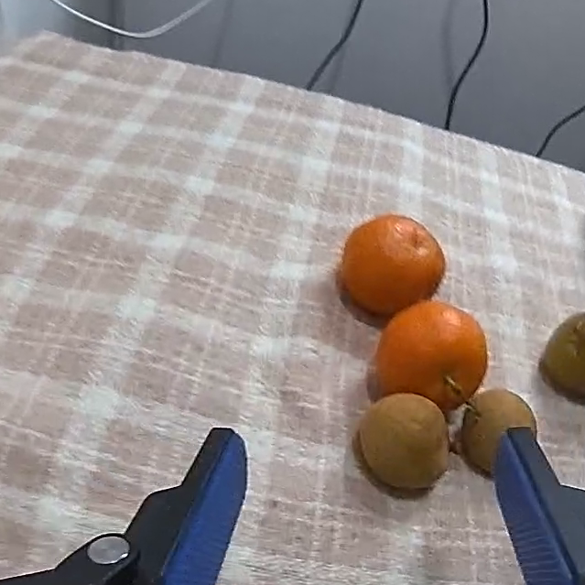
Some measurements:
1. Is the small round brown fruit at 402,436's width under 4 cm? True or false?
true
